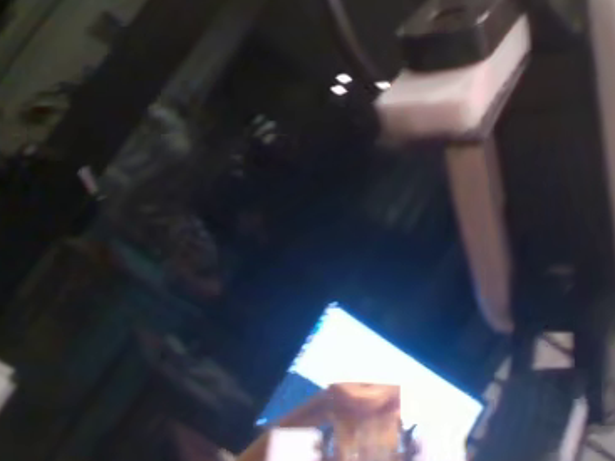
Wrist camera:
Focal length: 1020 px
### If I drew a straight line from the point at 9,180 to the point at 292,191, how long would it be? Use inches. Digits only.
33.2

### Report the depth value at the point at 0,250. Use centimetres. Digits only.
289.4

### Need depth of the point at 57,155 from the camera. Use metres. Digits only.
2.917

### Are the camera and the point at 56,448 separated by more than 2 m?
yes

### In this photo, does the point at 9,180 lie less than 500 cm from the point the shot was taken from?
yes

